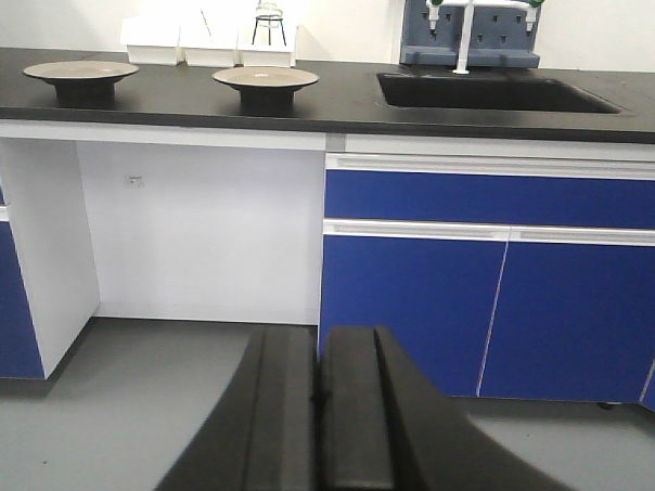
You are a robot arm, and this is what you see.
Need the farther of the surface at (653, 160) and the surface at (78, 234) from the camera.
surface at (78, 234)
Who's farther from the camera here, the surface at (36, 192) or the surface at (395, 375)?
surface at (36, 192)
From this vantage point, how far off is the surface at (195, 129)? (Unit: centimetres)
104
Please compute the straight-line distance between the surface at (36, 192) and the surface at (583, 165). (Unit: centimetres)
120
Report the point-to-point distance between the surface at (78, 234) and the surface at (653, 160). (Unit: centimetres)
140
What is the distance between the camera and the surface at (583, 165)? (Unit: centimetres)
108
